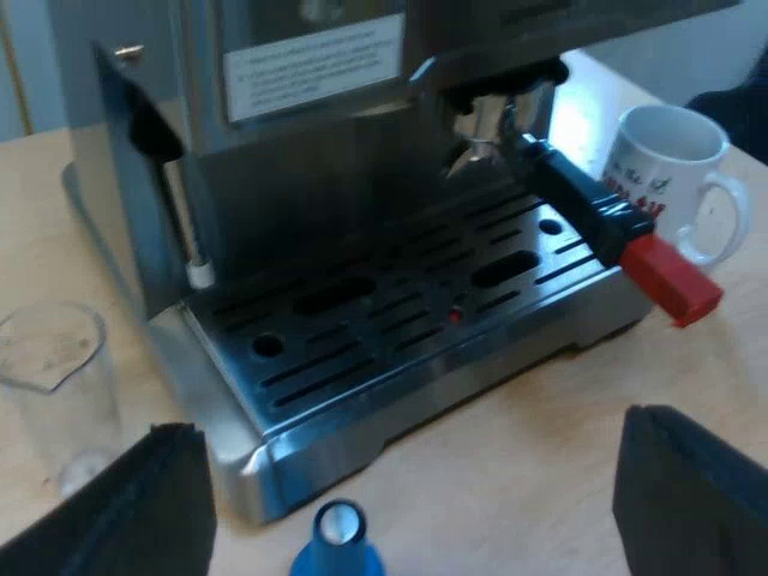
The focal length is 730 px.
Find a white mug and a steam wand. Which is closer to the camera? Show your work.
White mug: at (666, 174), depth ≈ 53.1 cm
Steam wand: at (192, 240), depth ≈ 39.9 cm
Depths: 39.9 < 53.1
Closer to the camera: steam wand
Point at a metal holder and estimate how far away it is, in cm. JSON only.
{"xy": [486, 126], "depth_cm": 40.0}
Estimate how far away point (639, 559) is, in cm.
11.3
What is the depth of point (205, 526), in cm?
11.6
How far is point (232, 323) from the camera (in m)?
0.43
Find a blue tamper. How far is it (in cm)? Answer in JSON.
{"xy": [337, 540], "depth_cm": 32.6}
